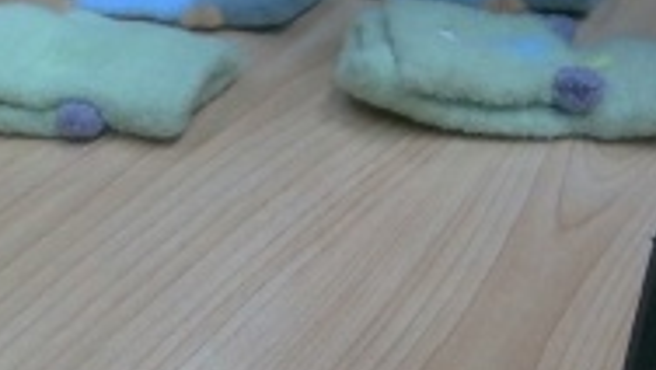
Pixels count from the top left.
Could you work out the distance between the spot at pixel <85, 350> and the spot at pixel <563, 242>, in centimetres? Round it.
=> My estimate is 13 cm.
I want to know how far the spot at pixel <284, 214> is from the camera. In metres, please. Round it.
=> Around 0.22 m.
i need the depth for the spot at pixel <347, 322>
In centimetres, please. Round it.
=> Somewhere near 19 cm.
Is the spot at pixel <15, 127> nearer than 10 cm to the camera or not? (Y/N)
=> N
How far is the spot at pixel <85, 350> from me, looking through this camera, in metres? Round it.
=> About 0.17 m from the camera.
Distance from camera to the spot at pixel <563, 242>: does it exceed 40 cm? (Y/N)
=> N
